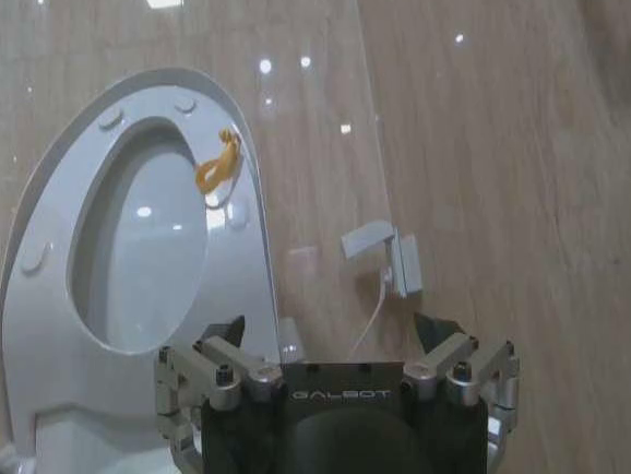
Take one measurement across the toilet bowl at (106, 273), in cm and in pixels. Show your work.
Real size ≈ 40.3 cm
Edges: (2, 281), (269, 263)
Size in the image = sqrt((269 - 2)^2 + (281 - 263)^2) = 268 px
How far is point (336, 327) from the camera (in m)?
0.845
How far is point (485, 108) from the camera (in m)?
0.465
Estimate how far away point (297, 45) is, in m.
0.992
